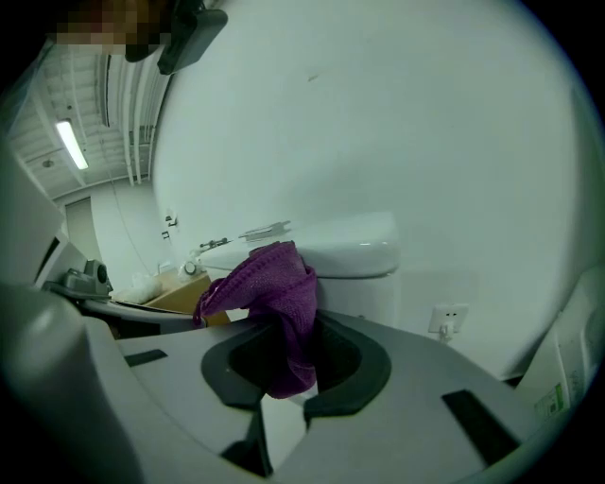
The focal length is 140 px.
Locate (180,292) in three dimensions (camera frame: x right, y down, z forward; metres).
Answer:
(-0.335, 0.151, 0.311)

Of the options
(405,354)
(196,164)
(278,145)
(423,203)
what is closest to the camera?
(405,354)

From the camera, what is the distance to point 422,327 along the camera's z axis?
253mm

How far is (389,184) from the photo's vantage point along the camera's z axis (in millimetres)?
228

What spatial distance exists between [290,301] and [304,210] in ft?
0.93

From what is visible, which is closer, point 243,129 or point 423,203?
point 423,203

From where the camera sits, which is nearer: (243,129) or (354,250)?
(354,250)

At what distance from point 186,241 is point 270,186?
1229mm

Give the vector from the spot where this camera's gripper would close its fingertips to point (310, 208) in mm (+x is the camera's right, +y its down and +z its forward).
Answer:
(31, -126, 231)

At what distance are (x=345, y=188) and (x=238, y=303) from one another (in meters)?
0.28

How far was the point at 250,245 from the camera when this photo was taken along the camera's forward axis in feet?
0.63

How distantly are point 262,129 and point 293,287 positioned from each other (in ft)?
1.45

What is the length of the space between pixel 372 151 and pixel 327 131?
0.346 feet

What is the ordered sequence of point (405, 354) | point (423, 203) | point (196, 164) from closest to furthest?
point (405, 354), point (423, 203), point (196, 164)

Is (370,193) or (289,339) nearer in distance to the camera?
(289,339)

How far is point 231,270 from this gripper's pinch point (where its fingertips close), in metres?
0.13

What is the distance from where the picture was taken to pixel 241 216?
505mm

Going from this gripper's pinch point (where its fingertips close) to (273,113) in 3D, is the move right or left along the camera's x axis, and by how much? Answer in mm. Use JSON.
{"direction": "left", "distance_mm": 66}

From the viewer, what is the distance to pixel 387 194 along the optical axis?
236 millimetres

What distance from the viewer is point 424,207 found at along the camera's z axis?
0.20 m

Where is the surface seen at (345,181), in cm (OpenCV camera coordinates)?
(9.2, -11.6, 27.3)

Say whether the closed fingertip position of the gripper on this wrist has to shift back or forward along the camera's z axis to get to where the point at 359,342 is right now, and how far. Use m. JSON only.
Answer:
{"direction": "back", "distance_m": 0.051}

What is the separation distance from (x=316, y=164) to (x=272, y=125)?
0.18 meters

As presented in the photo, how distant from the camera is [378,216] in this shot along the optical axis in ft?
0.84

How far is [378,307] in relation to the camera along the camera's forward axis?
0.10 m

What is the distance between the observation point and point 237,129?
0.39 metres

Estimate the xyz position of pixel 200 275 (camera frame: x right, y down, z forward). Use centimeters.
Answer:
(-33.2, 12.4, 41.0)
